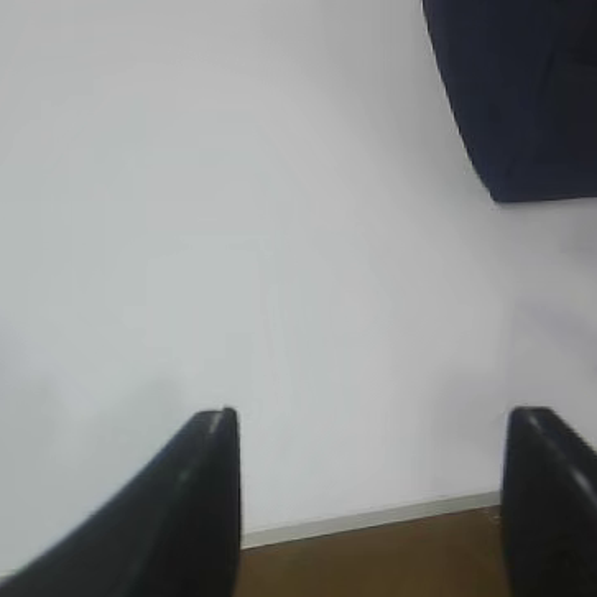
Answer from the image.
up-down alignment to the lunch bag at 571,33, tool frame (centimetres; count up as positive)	3.6
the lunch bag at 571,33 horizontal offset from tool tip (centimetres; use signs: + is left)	-8.6
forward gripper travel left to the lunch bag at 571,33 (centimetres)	24.9
